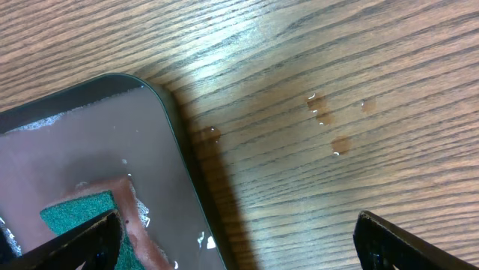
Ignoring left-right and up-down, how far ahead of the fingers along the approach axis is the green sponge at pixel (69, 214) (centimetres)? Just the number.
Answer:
6.6
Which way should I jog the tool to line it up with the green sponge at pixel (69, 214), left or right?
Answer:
left
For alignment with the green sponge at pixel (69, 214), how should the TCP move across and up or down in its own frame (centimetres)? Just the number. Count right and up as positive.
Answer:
[-12.6, -5.8]
